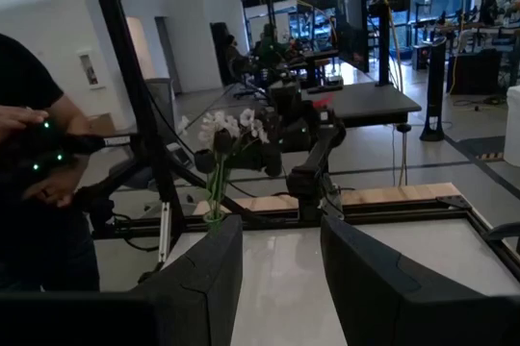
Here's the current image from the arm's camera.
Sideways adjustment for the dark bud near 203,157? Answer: 9.6 centimeters left to line up with the dark bud near 203,157.
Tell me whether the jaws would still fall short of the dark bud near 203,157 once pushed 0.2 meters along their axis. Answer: yes
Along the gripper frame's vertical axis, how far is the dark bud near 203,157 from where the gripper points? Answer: The up/down move of the end effector in its own frame that lines it up with the dark bud near 203,157 is 10.0 centimeters down.
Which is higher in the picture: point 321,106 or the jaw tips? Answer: Point 321,106 is higher in the picture.
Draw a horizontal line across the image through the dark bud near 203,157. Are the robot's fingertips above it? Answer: No.
